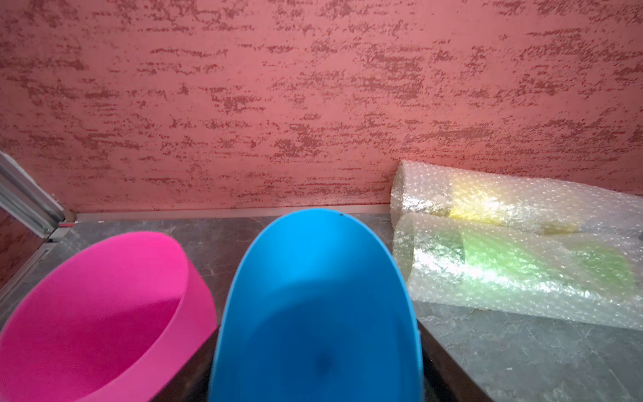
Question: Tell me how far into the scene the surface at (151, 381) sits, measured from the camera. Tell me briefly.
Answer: The surface at (151, 381) is at a depth of 0.107 m.

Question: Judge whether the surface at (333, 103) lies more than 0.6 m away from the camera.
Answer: No

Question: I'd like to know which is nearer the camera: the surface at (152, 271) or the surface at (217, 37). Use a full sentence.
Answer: Comparing the surface at (152, 271) and the surface at (217, 37), the smaller distance from the camera belongs to the surface at (152, 271).

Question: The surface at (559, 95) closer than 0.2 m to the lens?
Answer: No

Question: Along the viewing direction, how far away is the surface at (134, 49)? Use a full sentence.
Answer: The photo places the surface at (134, 49) at a depth of 0.240 m.

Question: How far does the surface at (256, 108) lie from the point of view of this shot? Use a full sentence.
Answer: The photo places the surface at (256, 108) at a depth of 0.287 m.

